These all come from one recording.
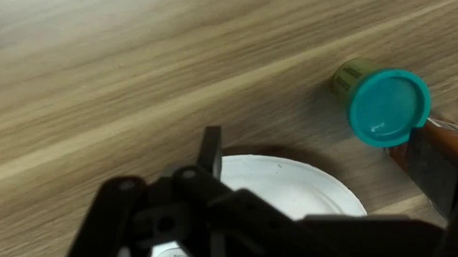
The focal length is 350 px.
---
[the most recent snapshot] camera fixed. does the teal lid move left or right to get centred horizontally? Left
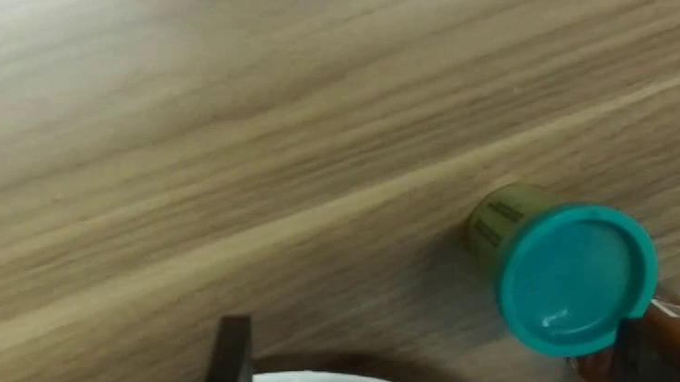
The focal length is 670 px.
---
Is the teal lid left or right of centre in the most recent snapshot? Right
